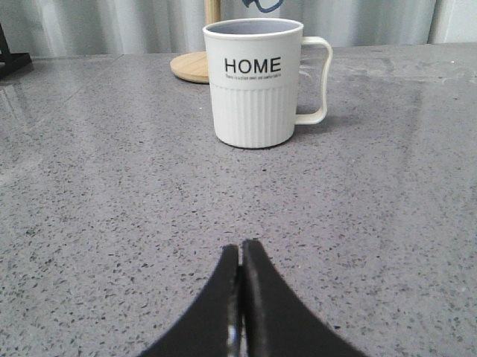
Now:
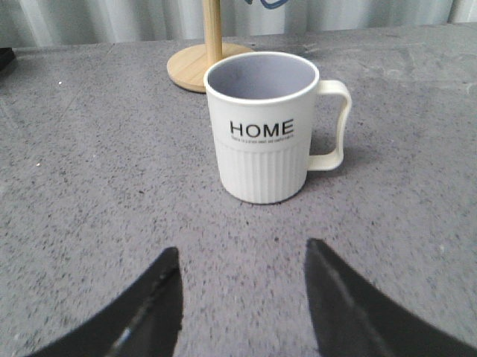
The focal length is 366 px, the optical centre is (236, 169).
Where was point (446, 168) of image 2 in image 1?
[422, 127]
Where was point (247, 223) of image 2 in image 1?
[238, 160]
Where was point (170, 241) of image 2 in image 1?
[166, 171]
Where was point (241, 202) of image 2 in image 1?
[233, 148]
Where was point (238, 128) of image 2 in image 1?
[231, 64]
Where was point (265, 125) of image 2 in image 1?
[255, 60]
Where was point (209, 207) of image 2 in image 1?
[204, 151]
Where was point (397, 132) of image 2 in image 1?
[378, 106]
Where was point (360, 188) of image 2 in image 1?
[342, 140]
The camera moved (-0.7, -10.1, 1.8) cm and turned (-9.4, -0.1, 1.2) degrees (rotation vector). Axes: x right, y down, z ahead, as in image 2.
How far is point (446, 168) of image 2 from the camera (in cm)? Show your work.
Same point in image 1: (422, 127)
Lens distortion: small
Without the rotation = (422, 127) rotated by (9.4, 0.1, -1.2) degrees = (428, 60)
Disparity in y = 60 - 168 = -108 px
Pixels from centre = 60 - 169 = -109 px
Depth = (focal length · move down - pixels from centre · move ahead) / disparity = (366 · (-10.1) - (-109) · 1.8) / (-108) = (-3696.6 - (-196.2)) / (-108) = -3500.4 / (-108) = 32.4 cm
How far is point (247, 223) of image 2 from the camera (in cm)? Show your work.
Same point in image 1: (238, 160)
Lens distortion: small
Without the rotation = (238, 160) rotated by (9.4, 0.1, -1.2) degrees = (238, 99)
Disparity in y = 99 - 223 = -124 px
Pixels from centre = 99 - 169 = -70 px
Depth = (focal length · move down - pixels from centre · move ahead) / disparity = (366 · (-10.1) - (-70) · 1.8) / (-124) = (-3696.6 - (-126)) / (-124) = -3570.6 / (-124) = 28.8 cm
